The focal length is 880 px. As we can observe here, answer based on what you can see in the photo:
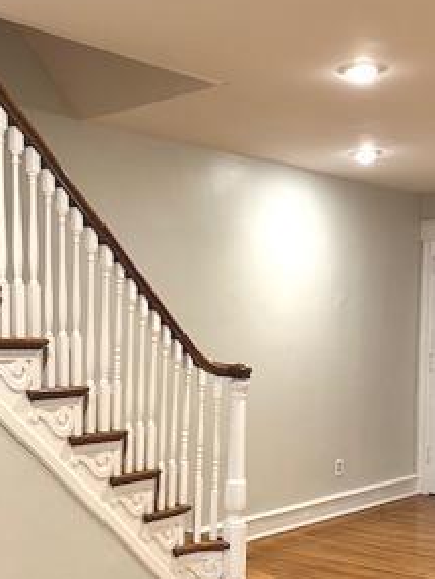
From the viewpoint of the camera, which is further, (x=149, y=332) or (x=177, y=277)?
(x=177, y=277)

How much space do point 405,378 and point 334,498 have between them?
1.38 metres

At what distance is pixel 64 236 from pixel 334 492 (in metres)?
3.59

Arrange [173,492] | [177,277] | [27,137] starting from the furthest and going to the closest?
[177,277]
[173,492]
[27,137]

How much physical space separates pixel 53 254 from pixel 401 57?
65.5 inches

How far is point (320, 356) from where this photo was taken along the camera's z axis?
6.25 m

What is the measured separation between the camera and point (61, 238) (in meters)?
3.51

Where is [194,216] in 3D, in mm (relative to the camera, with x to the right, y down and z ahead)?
(-141, -419, 5316)

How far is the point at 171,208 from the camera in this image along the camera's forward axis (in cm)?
518

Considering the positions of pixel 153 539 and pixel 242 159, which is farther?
pixel 242 159

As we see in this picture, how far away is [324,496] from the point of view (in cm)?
622

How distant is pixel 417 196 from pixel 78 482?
187 inches

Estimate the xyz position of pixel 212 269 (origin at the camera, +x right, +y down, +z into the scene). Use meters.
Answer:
(-0.03, -0.11, 5.41)

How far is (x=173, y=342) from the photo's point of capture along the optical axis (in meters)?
4.06

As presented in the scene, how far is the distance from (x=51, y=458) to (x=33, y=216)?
0.92m

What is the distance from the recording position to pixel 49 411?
3314 mm

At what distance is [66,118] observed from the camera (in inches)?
180

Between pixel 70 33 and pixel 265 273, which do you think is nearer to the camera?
pixel 70 33

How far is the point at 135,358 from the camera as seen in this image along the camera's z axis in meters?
4.27

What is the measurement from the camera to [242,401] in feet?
13.4

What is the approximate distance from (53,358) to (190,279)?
195 cm

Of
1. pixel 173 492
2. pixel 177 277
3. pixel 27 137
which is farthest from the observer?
pixel 177 277

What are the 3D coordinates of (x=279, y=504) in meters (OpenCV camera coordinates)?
(0.42, 1.44, 5.79)
